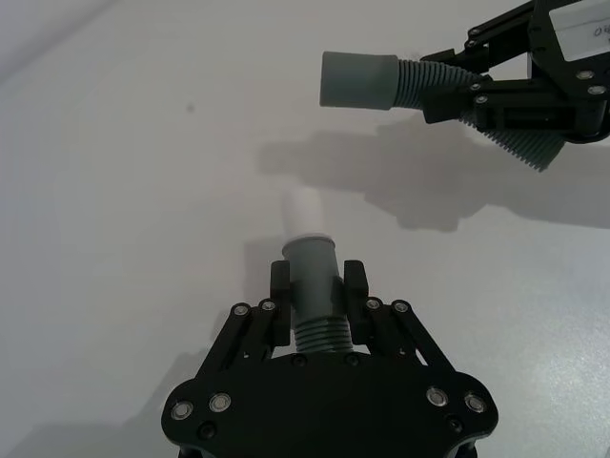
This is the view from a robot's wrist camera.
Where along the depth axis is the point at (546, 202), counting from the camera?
22.4 centimetres

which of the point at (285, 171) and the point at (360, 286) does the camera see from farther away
the point at (285, 171)

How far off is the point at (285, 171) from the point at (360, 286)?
9.2 centimetres

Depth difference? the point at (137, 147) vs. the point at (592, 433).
4.2 centimetres

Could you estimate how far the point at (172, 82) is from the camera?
23.4 centimetres

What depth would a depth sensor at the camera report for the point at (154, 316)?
16.6 centimetres

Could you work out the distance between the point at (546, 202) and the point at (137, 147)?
24.1 centimetres

